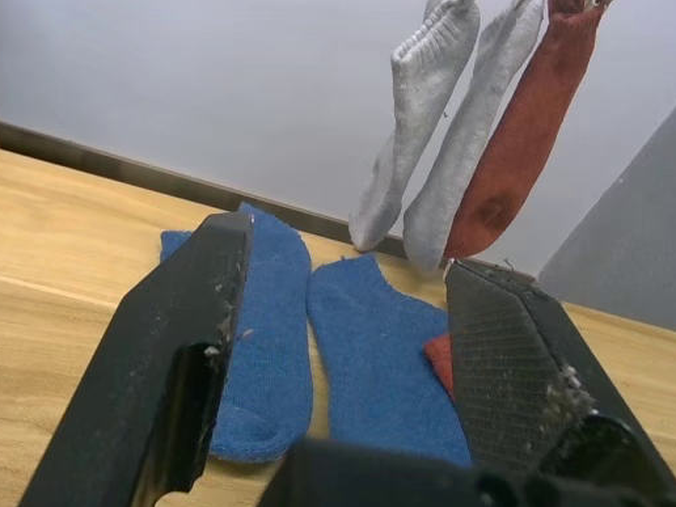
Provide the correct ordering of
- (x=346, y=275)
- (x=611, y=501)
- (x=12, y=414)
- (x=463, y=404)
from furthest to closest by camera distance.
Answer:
(x=346, y=275)
(x=12, y=414)
(x=463, y=404)
(x=611, y=501)

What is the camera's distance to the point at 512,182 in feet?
1.103

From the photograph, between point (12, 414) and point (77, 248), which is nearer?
point (12, 414)

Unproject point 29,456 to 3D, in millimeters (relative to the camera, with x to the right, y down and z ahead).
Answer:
(-149, 98, 245)

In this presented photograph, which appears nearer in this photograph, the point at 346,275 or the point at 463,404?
the point at 463,404

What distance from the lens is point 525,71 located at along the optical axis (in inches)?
11.82

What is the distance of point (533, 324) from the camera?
7.5 cm

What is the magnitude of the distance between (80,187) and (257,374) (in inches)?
9.39

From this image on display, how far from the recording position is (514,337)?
0.255 feet

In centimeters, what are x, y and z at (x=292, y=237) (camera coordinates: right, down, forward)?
(-3.4, -1.1, 37.6)

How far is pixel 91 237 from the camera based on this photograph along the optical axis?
1.207 feet

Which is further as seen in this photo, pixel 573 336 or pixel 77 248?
pixel 77 248

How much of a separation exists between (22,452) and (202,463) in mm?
230

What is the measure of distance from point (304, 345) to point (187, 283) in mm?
239

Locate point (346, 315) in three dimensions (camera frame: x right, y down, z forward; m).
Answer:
(0.004, 0.039, 0.328)

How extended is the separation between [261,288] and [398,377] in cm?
10.5

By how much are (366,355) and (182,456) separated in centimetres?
24.2

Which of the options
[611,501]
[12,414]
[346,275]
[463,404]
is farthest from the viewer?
[346,275]

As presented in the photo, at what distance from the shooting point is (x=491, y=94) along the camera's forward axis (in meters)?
0.277

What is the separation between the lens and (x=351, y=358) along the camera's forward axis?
30.2 centimetres

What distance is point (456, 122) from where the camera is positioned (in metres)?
0.291

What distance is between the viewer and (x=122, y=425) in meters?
0.060

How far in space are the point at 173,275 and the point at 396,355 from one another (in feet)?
0.811
